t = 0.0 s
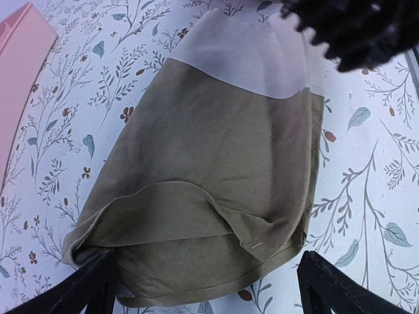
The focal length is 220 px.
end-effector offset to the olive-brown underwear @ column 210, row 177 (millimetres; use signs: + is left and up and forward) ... (-1, 3, 76)
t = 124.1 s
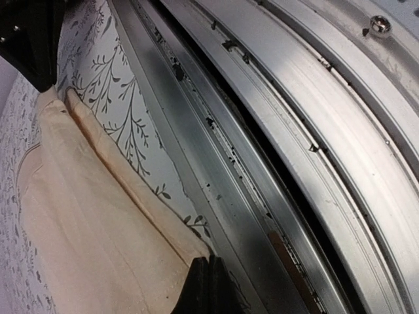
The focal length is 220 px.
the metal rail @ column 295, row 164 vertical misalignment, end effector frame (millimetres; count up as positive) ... 46
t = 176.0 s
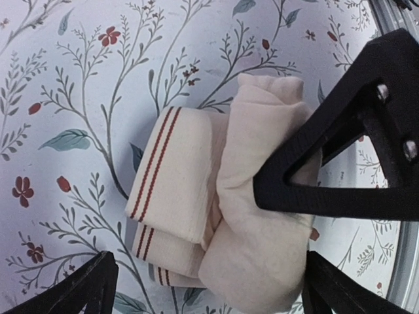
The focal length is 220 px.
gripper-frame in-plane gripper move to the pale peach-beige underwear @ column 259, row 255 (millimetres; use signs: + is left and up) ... (-19, 20)
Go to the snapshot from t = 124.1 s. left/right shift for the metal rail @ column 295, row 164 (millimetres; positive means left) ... -35
